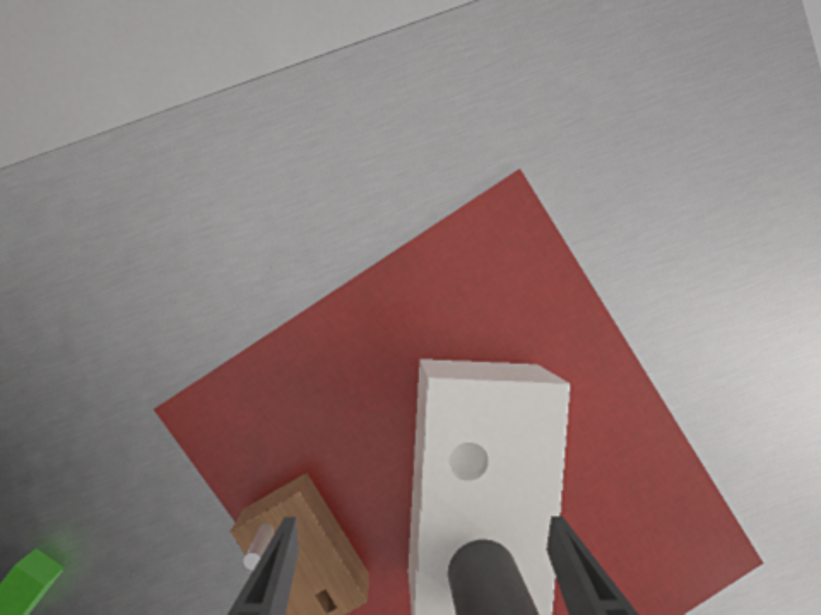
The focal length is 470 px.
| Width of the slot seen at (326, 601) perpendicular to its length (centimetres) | 0.8 cm |
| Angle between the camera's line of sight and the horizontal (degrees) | 85 deg |
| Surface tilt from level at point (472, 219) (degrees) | 0 deg |
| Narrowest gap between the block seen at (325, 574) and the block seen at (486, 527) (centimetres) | 2.6 cm |
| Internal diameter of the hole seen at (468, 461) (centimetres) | 2.2 cm |
